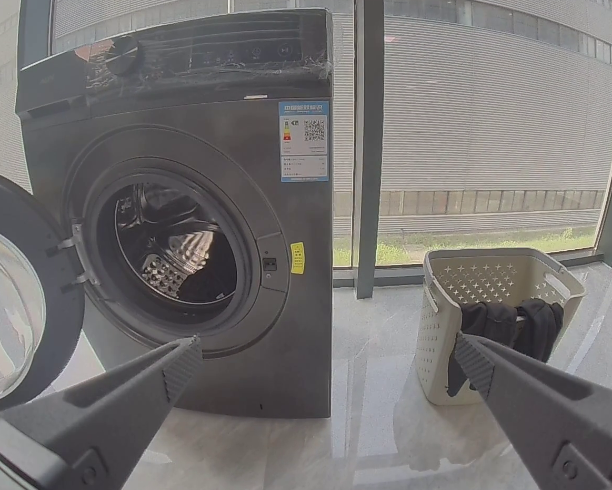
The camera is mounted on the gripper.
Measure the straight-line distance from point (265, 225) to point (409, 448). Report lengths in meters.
0.615 meters
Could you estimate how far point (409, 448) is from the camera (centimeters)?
55.4 centimeters
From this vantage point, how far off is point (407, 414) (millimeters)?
638 millimeters
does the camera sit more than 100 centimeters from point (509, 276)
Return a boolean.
False
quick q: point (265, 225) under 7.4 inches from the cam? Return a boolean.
False
